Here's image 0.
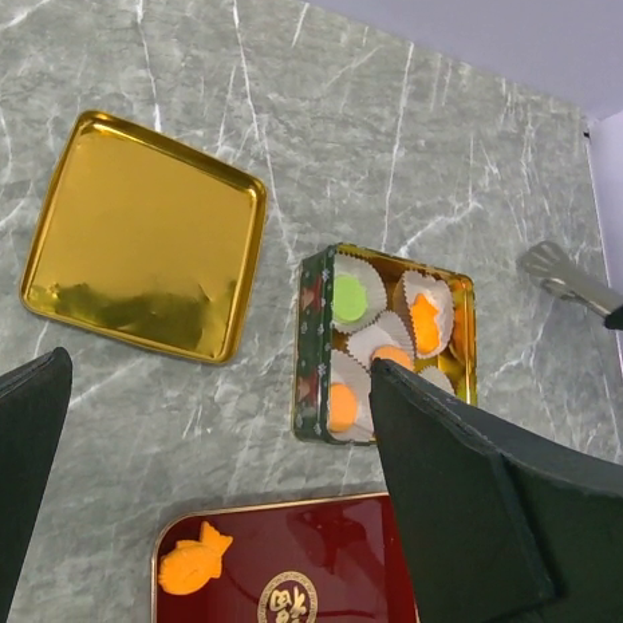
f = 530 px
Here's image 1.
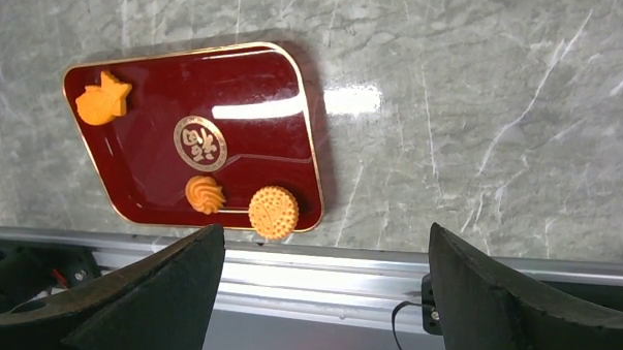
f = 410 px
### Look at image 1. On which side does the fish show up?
left

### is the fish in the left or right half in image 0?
left

